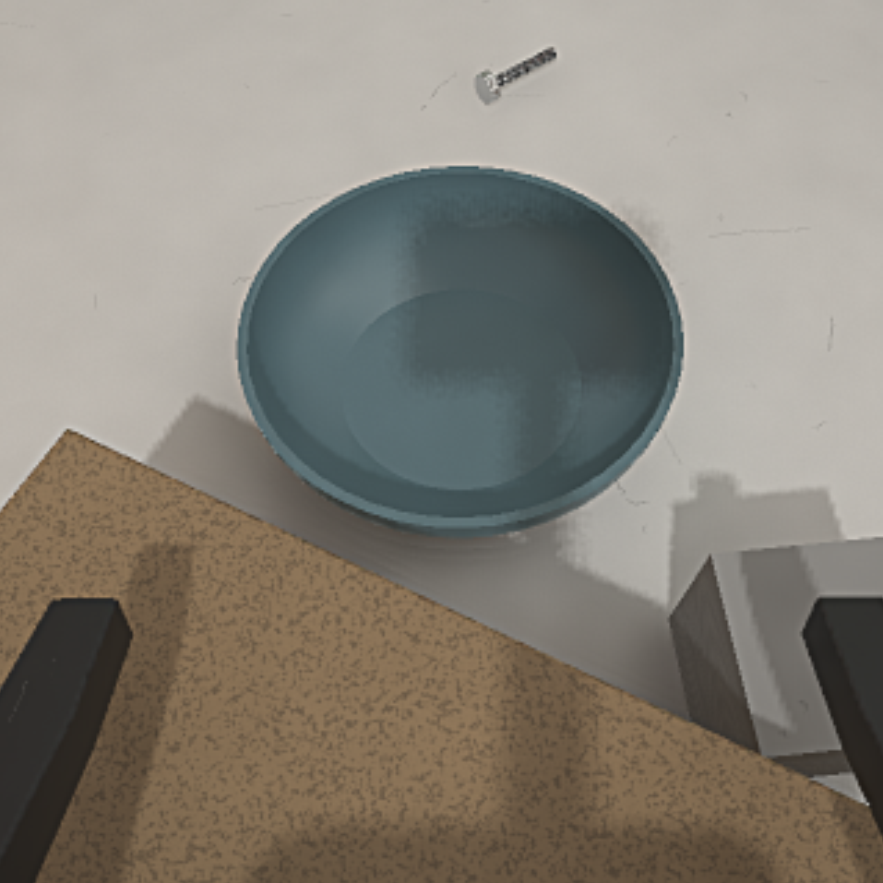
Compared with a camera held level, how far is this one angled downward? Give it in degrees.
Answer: 59
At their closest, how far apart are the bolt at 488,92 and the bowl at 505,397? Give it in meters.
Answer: 0.062
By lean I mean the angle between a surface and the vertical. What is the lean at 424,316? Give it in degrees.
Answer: 90
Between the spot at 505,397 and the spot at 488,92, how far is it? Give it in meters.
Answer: 0.121
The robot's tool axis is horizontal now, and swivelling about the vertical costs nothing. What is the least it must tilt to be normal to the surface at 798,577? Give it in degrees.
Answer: 90
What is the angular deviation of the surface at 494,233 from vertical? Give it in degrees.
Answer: 45
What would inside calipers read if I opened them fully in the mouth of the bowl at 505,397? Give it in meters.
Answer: 0.108
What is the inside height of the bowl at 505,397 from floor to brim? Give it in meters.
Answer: 0.025
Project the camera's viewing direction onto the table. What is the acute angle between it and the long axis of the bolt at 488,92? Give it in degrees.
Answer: 57
